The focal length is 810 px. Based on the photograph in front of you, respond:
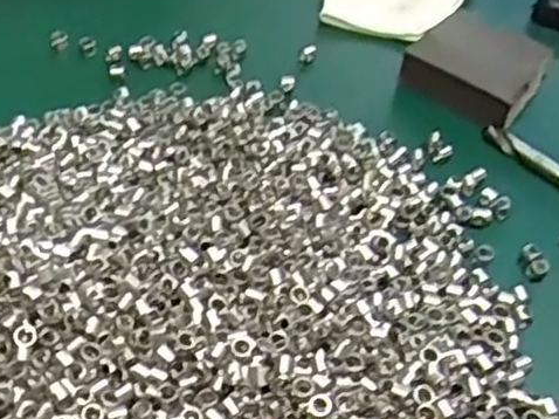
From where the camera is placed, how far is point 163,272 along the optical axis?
419mm

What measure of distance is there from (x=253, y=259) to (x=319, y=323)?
2.14 inches

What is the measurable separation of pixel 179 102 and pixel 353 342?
216mm

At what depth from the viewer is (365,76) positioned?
1.842 feet

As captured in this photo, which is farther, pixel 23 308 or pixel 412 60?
pixel 412 60

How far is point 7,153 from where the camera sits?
0.484m

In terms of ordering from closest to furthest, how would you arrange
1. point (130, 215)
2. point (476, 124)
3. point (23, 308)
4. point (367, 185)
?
1. point (23, 308)
2. point (130, 215)
3. point (367, 185)
4. point (476, 124)

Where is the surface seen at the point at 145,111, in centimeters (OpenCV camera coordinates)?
(-8.7, -6.2, 52.7)

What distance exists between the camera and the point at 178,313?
1.333 feet

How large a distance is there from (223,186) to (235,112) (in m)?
0.076

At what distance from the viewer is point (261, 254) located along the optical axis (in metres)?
0.435

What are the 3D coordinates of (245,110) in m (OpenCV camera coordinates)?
(-0.023, -0.063, 0.531)

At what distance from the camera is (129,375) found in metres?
0.383

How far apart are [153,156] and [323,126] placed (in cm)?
10.8

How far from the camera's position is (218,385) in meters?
0.379

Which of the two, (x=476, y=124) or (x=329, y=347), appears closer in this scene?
(x=329, y=347)

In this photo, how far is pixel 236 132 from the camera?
0.503m

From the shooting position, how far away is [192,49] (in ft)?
1.917

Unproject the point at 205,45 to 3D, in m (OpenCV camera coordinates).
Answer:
(-0.053, -0.115, 0.586)

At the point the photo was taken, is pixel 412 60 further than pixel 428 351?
Yes

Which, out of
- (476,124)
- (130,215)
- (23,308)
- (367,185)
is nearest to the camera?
(23,308)

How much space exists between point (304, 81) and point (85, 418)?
304 mm

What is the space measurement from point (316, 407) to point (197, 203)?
143mm
